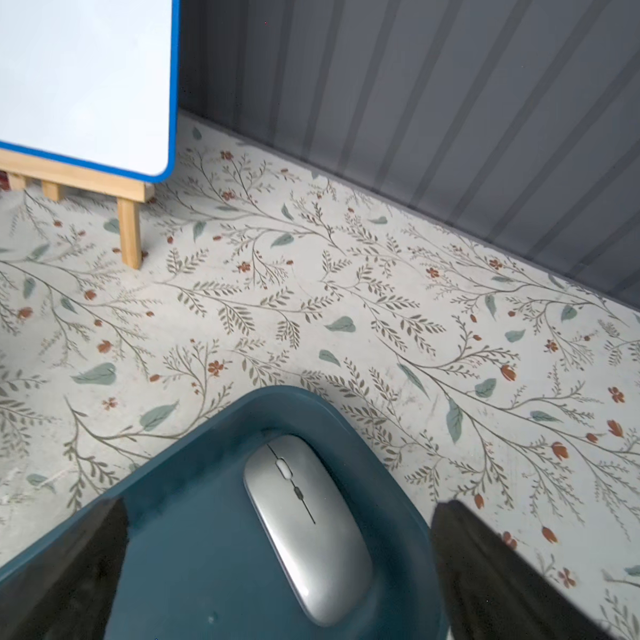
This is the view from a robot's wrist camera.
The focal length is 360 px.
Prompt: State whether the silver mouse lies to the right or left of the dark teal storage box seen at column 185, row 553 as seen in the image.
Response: right

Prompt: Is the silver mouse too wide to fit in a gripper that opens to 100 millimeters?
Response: No

